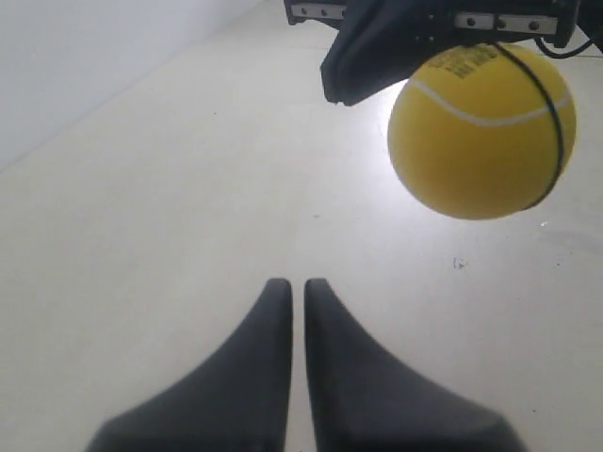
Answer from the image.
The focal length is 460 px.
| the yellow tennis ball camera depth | 16.2cm |
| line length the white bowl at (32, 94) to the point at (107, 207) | not visible |
